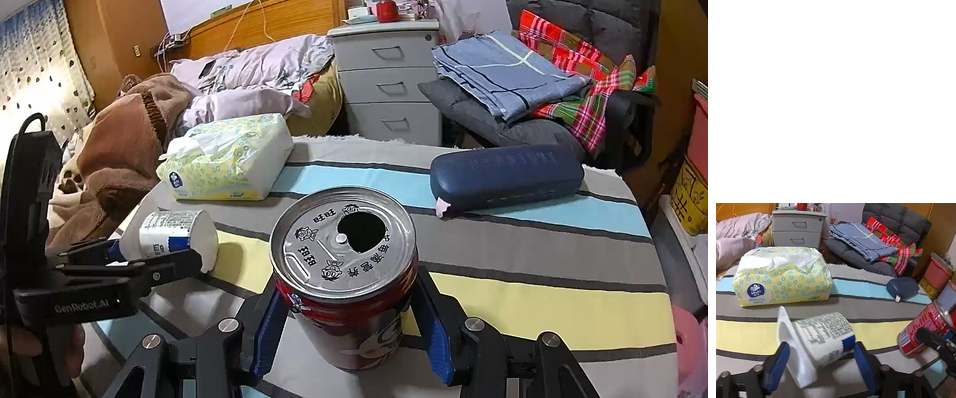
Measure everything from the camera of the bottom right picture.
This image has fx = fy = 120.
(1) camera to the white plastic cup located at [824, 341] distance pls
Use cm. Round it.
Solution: 10 cm.
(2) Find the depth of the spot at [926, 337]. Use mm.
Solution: 110 mm.
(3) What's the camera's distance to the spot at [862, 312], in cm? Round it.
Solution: 19 cm.
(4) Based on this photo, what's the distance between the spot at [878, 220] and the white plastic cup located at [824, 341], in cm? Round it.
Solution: 82 cm.
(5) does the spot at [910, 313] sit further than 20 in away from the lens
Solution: No.
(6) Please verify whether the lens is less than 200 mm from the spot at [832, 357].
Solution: Yes.
